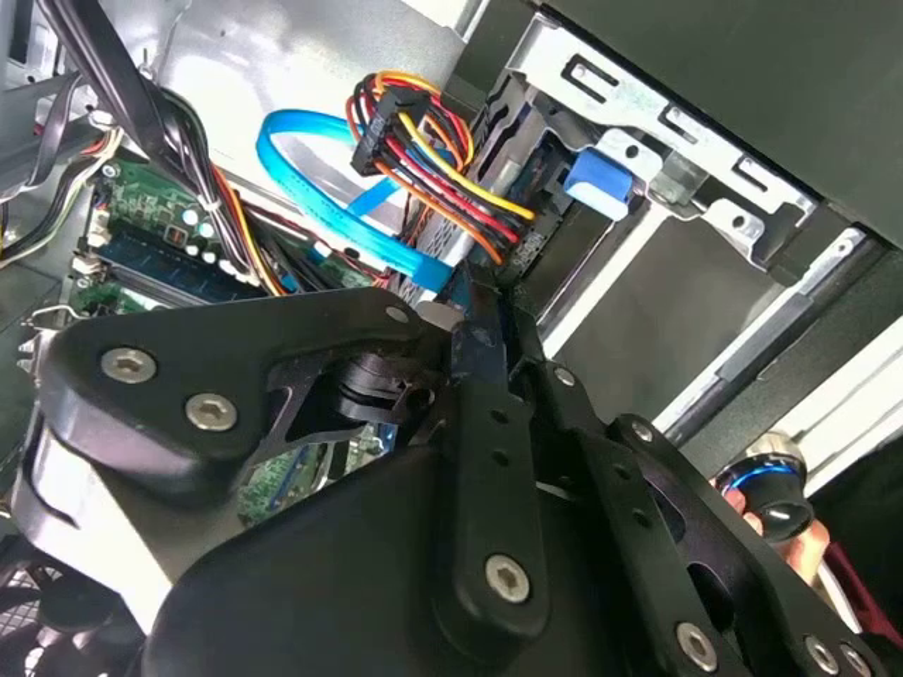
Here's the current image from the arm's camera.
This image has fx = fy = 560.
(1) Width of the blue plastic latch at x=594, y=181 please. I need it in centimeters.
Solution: Around 1.5 cm.
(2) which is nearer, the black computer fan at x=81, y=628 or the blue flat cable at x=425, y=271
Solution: The blue flat cable.
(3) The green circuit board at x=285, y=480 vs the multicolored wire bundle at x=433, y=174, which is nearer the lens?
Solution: The multicolored wire bundle.
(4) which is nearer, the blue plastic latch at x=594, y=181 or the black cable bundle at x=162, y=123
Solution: The blue plastic latch.
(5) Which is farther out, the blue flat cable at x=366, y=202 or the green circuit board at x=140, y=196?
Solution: The green circuit board.
